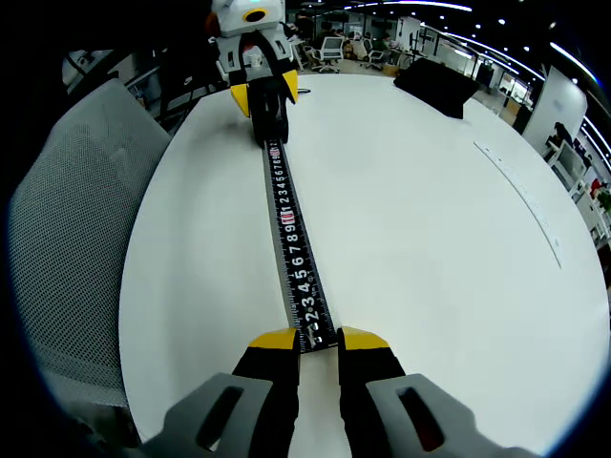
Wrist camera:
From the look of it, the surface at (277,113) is 209mm from the camera.
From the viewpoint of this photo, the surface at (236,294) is 140mm away.
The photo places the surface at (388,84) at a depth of 455mm.
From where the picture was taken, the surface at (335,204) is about 187mm away.
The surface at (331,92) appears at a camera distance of 376mm.
